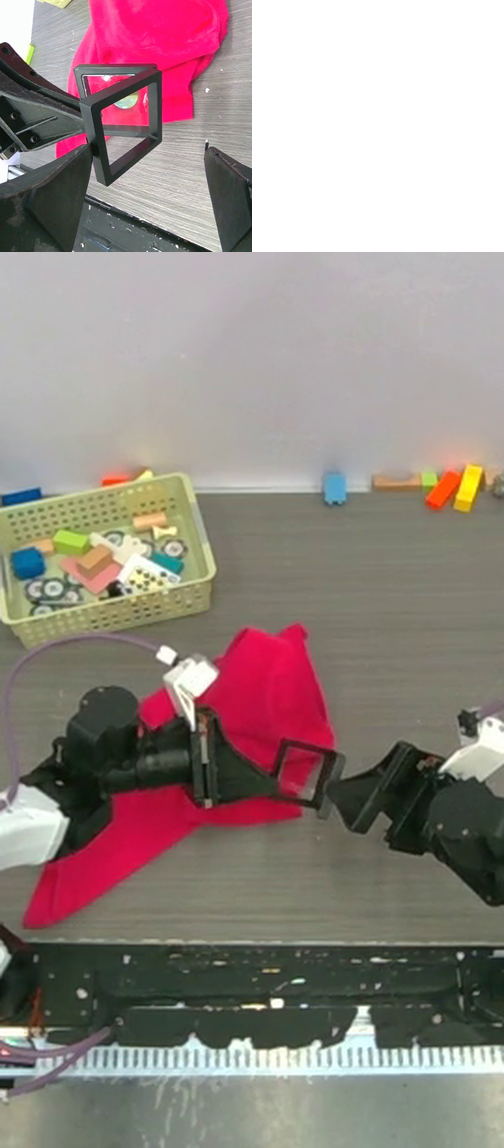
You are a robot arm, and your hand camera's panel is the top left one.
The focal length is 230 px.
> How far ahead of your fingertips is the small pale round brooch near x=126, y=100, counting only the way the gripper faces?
35 millimeters
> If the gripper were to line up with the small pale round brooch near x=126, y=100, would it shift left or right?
left
